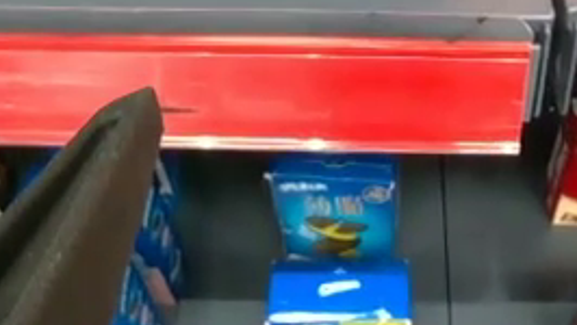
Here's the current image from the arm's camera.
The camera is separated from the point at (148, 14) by 243 millimeters.
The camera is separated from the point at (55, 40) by 251 millimeters.
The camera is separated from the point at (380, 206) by 562 millimeters.
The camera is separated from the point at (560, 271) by 609 millimeters.
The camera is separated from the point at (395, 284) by 489 millimeters.
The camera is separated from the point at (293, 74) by 241 millimeters.
